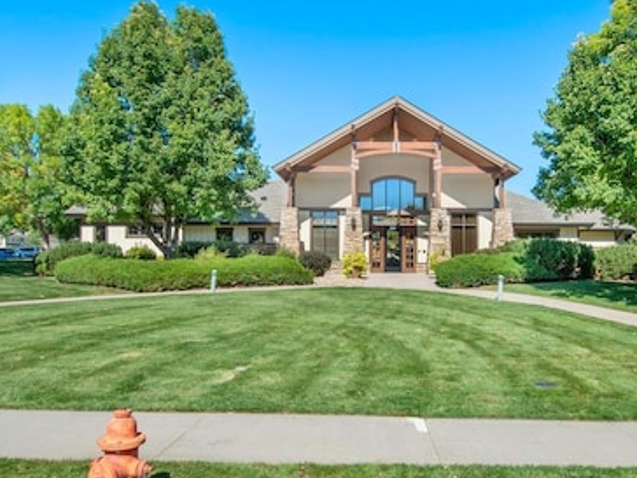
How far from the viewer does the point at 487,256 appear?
78.5ft

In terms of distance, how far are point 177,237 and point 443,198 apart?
48.2ft

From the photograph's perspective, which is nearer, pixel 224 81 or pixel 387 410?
pixel 387 410

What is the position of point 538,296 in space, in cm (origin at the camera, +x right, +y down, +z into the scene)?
(771, 202, 1936)

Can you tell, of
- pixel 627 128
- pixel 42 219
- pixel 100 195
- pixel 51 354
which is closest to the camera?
pixel 51 354

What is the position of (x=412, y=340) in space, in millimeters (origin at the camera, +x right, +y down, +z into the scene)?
(1831, 1976, 10941)

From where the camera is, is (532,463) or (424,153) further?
(424,153)

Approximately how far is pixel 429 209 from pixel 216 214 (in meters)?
12.0

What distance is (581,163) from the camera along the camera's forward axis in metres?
15.6

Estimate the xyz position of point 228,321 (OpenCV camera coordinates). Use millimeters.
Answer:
(-2030, 1925, 13544)

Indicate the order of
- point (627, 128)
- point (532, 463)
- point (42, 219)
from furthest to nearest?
point (42, 219), point (627, 128), point (532, 463)

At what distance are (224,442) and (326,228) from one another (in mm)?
27448

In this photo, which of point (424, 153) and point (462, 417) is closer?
point (462, 417)

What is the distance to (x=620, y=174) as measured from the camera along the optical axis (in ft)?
50.9

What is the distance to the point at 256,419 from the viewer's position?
21.0 feet

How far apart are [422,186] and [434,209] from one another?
2522 millimetres

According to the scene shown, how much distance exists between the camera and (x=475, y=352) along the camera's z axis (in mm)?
9810

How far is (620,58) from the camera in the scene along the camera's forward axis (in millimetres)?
16049

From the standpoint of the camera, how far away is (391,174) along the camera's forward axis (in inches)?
1305

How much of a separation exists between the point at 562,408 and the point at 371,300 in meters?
11.3

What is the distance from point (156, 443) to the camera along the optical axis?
18.5 feet

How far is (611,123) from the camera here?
14.9 metres

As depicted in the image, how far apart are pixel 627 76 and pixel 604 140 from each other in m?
1.83
